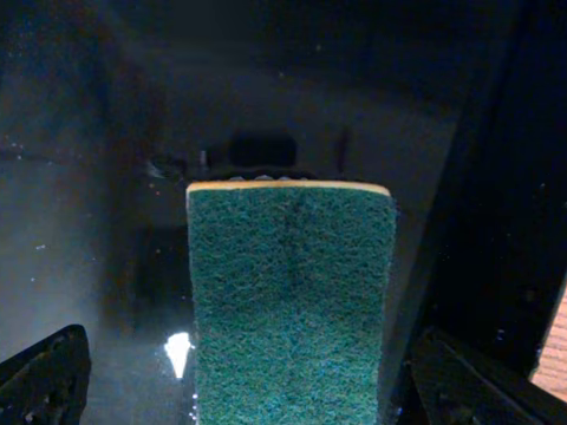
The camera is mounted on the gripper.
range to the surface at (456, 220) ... 5.3 inches
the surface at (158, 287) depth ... 5.0 inches
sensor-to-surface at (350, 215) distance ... 3.6 inches
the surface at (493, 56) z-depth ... 5.1 inches
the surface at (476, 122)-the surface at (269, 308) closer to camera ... the surface at (269, 308)
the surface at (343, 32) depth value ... 4.9 inches
